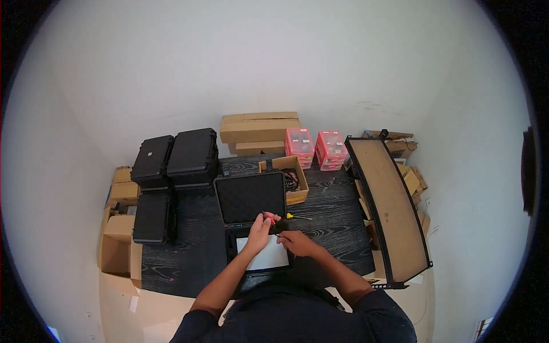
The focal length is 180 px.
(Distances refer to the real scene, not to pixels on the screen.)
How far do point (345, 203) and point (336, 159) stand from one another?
0.811 feet

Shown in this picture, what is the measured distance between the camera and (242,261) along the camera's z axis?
45.2 centimetres

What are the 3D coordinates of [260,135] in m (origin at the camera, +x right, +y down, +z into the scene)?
(-0.045, -0.247, 1.198)

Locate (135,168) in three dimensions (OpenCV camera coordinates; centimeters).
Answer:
(-69.9, -1.3, 73.8)

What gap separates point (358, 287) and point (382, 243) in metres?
0.42

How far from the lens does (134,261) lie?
658 mm

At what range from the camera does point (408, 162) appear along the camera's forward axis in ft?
5.21

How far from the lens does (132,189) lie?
56.83 inches

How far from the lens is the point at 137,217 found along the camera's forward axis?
68.0 cm

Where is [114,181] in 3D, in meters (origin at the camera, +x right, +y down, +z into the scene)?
(-1.772, 0.122, 1.444)

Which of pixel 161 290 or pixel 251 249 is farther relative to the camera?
pixel 161 290

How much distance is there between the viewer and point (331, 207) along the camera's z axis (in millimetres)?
868

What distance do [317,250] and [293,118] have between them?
992 mm

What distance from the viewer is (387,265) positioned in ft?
1.96

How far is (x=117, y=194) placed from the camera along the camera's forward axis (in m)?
1.38

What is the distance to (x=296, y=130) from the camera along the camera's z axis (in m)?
1.02

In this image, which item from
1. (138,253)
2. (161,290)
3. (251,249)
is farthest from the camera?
(138,253)

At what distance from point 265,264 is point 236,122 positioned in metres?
0.98

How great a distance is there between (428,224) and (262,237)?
80.49 inches

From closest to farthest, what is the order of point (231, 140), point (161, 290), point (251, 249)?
point (251, 249) < point (161, 290) < point (231, 140)

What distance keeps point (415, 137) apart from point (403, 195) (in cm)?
120.0

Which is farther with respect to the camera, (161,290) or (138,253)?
(138,253)
